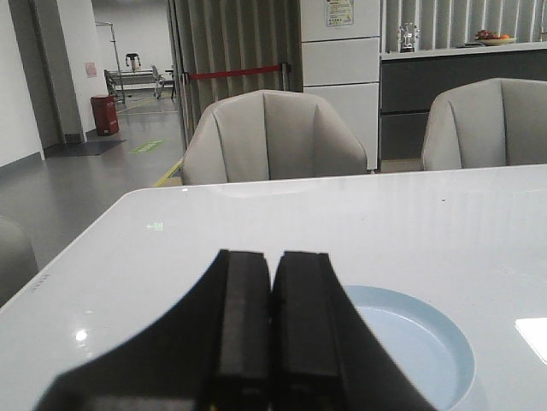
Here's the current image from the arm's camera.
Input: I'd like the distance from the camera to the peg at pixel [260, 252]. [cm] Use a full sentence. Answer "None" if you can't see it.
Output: None
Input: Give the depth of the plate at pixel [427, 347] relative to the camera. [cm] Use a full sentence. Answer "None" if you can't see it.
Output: Seen from the camera, the plate at pixel [427, 347] lies at a depth of 39 centimetres.
